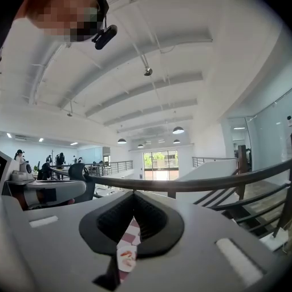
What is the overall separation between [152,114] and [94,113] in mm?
3048

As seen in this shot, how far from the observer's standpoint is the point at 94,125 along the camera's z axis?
4551 mm

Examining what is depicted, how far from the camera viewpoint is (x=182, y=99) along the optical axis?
3705 mm

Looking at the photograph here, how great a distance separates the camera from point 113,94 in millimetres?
3019

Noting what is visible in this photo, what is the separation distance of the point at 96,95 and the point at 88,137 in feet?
7.858

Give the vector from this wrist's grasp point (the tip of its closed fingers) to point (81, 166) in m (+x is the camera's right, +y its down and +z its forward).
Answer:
(-0.563, 0.135, 0.548)

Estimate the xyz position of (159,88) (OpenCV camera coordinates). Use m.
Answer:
(0.513, -2.030, 2.745)

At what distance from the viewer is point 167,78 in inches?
98.87

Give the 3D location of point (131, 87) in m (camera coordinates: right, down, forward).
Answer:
(-0.480, -2.168, 2.789)

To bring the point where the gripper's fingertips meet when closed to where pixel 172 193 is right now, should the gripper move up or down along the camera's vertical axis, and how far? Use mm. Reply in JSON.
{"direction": "down", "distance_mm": 276}

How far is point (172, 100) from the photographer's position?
374.7 cm

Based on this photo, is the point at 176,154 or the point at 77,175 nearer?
the point at 77,175

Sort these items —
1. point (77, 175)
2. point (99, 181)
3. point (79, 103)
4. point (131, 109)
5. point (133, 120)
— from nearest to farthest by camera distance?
point (77, 175)
point (99, 181)
point (79, 103)
point (131, 109)
point (133, 120)

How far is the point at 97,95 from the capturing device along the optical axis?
2.813 m

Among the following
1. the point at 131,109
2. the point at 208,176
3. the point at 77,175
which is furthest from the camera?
the point at 131,109

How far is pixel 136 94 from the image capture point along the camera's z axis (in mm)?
3008

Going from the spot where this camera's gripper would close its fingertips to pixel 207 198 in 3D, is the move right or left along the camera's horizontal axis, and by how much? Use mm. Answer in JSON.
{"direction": "right", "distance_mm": 1414}

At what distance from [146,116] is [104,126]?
2792mm

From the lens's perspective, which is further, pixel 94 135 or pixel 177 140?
pixel 177 140

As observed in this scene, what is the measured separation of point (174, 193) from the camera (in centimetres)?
55.7

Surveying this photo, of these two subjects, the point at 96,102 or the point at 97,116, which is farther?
the point at 97,116

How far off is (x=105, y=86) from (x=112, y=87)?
0.811 feet

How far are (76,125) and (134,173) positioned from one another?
496.2 centimetres

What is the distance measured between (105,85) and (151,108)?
8.088ft

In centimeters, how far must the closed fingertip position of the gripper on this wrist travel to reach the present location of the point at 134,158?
638.9

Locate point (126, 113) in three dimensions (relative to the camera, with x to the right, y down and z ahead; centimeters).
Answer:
(-104.3, -180.0, 446.4)

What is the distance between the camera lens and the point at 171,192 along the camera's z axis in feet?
1.839
